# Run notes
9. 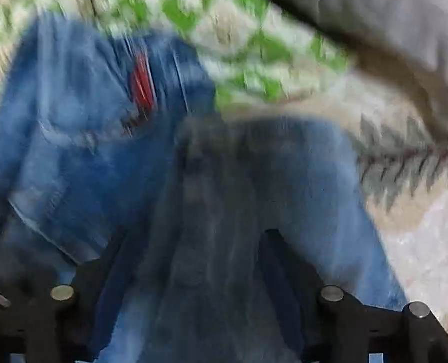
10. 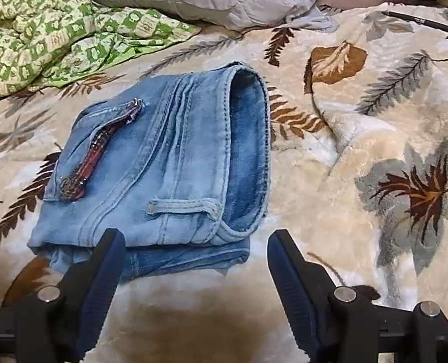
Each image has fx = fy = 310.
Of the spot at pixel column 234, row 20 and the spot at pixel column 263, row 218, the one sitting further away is the spot at pixel column 234, row 20.
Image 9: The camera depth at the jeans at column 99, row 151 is 8 inches.
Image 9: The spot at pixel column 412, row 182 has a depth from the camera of 7 inches.
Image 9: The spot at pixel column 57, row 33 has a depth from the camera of 7 inches.
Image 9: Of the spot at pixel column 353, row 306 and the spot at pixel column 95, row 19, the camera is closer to the spot at pixel column 353, row 306.
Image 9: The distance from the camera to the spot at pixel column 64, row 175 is 8 inches.
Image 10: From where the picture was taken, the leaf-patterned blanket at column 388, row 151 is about 10 inches away.
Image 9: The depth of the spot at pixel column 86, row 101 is 8 inches.
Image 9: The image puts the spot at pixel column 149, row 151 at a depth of 8 inches.
